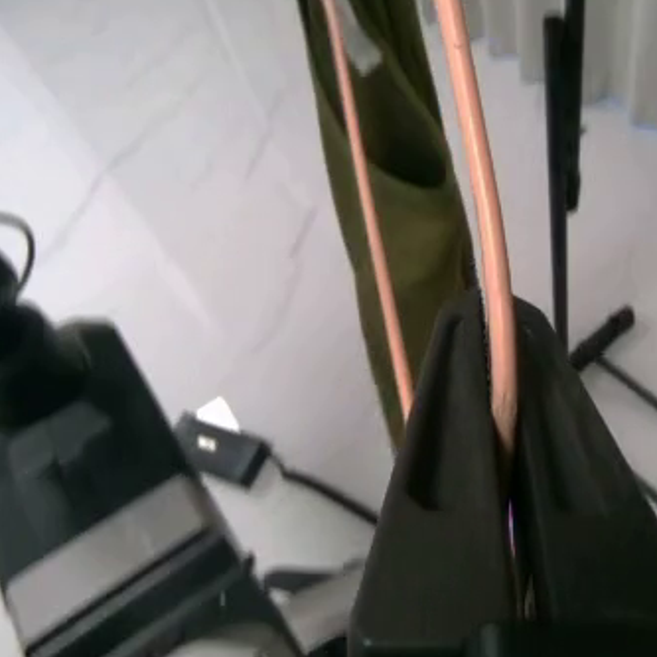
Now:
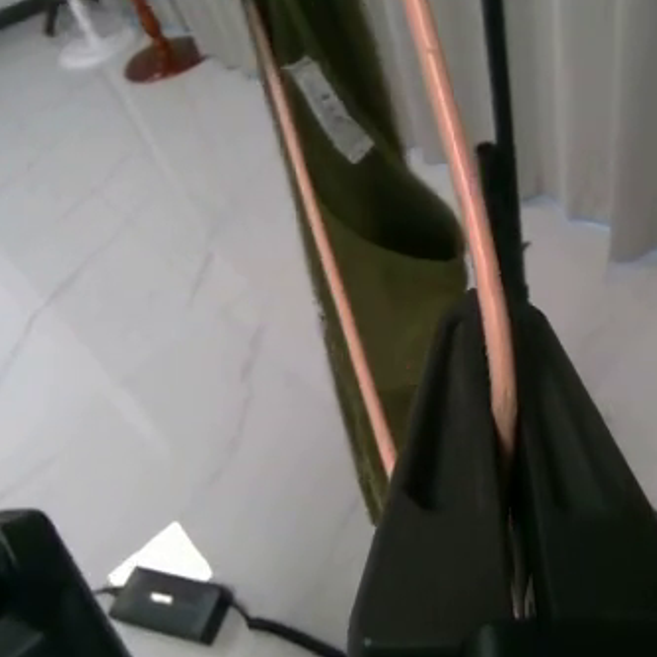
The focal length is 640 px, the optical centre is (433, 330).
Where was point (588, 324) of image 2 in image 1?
[638, 233]
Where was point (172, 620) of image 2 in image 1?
[215, 463]
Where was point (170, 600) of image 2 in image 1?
[214, 446]
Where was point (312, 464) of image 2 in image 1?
[353, 341]
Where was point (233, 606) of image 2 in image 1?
[271, 458]
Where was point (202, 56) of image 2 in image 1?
out of view
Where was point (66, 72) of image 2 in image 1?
out of view
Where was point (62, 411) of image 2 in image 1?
[121, 271]
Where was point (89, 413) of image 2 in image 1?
[147, 275]
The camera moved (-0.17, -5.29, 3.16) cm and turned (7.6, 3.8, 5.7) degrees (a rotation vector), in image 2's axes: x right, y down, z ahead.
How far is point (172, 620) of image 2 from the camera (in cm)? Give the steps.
Match in image 1: (215, 463)
Lens distortion: small
Without the rotation = (215, 463) rotated by (-7.6, -3.8, -5.7) degrees = (176, 584)
Shift in y = 584 - 620 = -36 px
Pixels from centre = 584 - 330 = 254 px
Depth = (focal length · move down - pixels from centre · move ahead) / shift = (640 · (-5.29) - 254 · 3.16) / (-36) = (-3385.6 - 802.64) / (-36) = -4188.24 / (-36) = 116.3 cm
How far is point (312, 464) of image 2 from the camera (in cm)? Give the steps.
Match in image 1: (353, 341)
Lens distortion: small
Without the rotation = (353, 341) rotated by (-7.6, -3.8, -5.7) degrees = (314, 437)
Shift in y = 437 - 464 = -27 px
Pixels from centre = 437 - 330 = 107 px
Depth = (focal length · move down - pixels from centre · move ahead) / shift = (640 · (-5.29) - 107 · 3.16) / (-27) = (-3385.6 - 338.12) / (-27) = -3723.72 / (-27) = 137.9 cm
